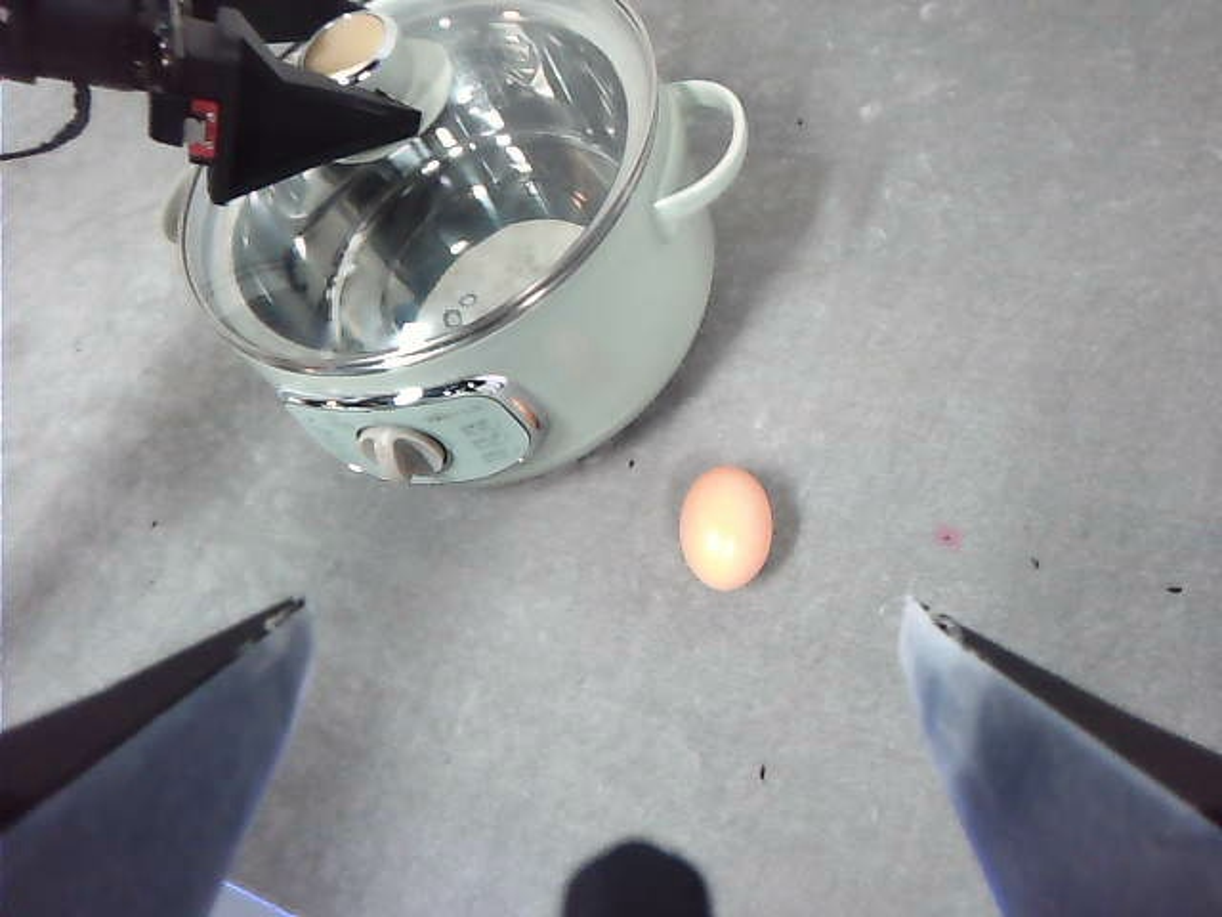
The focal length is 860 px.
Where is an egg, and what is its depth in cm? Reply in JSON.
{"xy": [728, 511], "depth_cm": 38.7}
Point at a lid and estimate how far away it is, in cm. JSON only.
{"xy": [384, 256], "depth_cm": 50.6}
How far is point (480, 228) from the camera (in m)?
0.52
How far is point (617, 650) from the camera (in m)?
0.41
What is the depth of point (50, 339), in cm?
62.6
